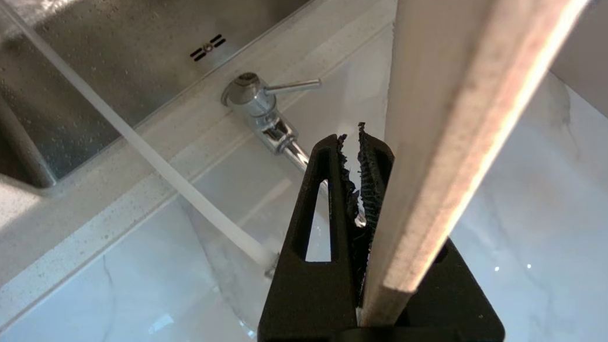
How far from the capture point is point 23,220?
1.384ft

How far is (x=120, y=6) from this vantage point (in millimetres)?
499

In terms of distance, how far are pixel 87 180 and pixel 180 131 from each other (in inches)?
4.92

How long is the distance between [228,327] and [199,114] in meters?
0.29

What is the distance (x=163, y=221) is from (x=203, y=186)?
0.235ft

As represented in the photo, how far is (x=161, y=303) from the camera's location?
0.50m

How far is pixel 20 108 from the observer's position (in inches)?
18.20

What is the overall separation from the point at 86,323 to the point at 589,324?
0.67 meters

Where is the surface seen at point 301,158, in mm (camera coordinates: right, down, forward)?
(-4, -17, 501)

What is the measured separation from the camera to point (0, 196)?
0.37 metres

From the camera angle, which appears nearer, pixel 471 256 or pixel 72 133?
pixel 72 133

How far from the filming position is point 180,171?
53.9 centimetres

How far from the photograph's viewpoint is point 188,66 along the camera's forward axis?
49.2cm

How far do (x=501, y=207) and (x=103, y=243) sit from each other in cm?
56.9

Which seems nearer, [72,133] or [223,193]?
[72,133]

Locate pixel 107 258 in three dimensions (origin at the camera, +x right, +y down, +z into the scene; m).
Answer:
(-0.265, 0.117, 0.513)

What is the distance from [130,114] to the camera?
0.47 m

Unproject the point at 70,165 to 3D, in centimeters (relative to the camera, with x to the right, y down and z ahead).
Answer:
(-27.7, -0.7, 45.0)

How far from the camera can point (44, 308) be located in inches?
19.35
